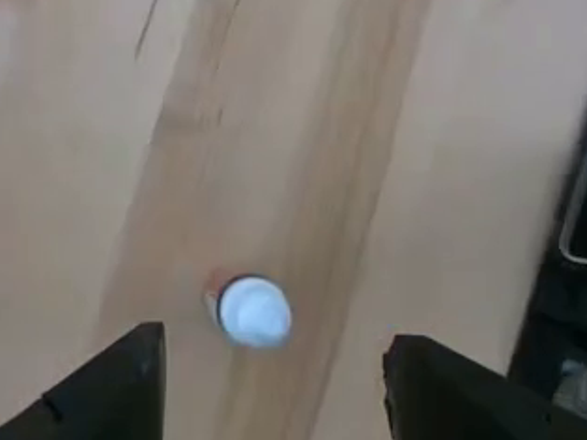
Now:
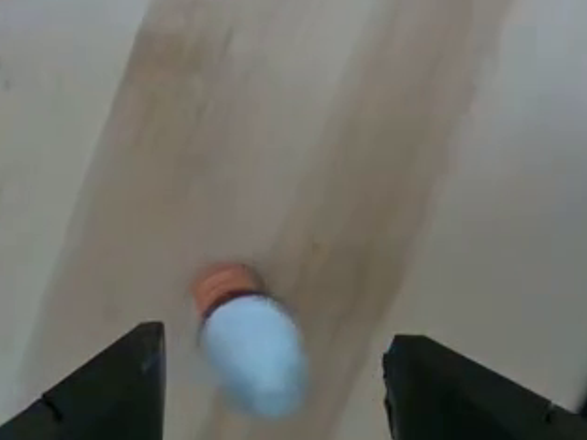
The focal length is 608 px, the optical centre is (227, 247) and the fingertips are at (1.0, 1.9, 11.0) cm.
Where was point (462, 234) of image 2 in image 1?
[401, 236]
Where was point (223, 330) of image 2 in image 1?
[234, 304]
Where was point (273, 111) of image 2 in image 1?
[256, 156]
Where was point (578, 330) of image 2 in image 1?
[496, 306]
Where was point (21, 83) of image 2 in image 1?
[83, 151]
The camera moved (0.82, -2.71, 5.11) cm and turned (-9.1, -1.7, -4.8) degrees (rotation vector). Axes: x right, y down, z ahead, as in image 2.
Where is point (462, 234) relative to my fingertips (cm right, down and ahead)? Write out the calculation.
Match in image 1: (401, 236)
Lens distortion: small
Corrected for the turn = (401, 236) rotated by (9.1, 1.7, 4.8) degrees = (428, 154)
Parallax in y = 154 - 234 = -80 px
Pixels from centre = 154 - 247 = -93 px
Depth = (focal length × move down - pixels from centre × move ahead) / parallax = (608 × (-2.71) - (-93) × 5.11) / (-80) = (-1647.68 - (-475.23)) / (-80) = -1172.45 / (-80) = 14.7 cm
Right of the camera = (x - centre x) × depth / focal length = (462 - 227) × 14.7 / 608 = 5.7 cm
Down from the camera = (y - centre y) × depth / focal length = (234 - 247) × 14.7 / 608 = -0.3 cm
From the fingertips = (right, down, depth) - fingertips = (5.7, -0.3, 14.7) - (1.0, 1.9, 11.0) = (4.7, -2.2, 3.7) cm
Would closing now pinch that exact spot? no
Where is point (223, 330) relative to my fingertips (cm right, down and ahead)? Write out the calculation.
Match in image 1: (234, 304)
Lens distortion: small
Corrected for the turn = (234, 304) rotated by (9.1, 1.7, 4.8) degrees = (251, 208)
Parallax in y = 208 - 330 = -122 px
Pixels from centre = 208 - 247 = -39 px
Depth = (focal length × move down - pixels from centre × move ahead) / parallax = (608 × (-2.71) - (-39) × 5.11) / (-122) = (-1647.68 - (-199.29)) / (-122) = -1448.39 / (-122) = 11.9 cm
Right of the camera = (x - centre x) × depth / focal length = (223 - 227) × 11.9 / 608 = -0.1 cm
Down from the camera = (y - centre y) × depth / focal length = (330 - 247) × 11.9 / 608 = 1.6 cm
From the fingertips = (right, down, depth) - fingertips = (-0.1, 1.6, 11.9) - (1.0, 1.9, 11.0) = (-1.1, -0.3, 0.9) cm
Would closing now pinch that exact spot? maybe
